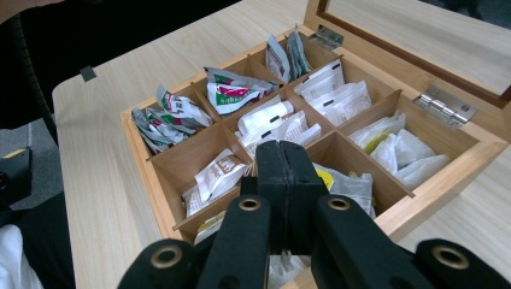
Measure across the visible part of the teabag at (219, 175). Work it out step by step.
Actual size: about 4.3 cm
Endpoints: (200, 193), (238, 159)
Apparent size = sqrt((238 - 200)^2 + (193 - 159)^2) = 51 px
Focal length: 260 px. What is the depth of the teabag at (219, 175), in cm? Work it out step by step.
Depth = focal length * actual size / apparent size = 260 * 4.3 / 51 = 21.9 cm
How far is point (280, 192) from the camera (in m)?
0.08
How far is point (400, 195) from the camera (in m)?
0.17
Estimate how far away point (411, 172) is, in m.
0.18
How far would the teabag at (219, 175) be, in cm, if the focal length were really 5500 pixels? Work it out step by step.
Depth = focal length * actual size / apparent size = 5500 * 4.3 / 51 = 463.7 cm
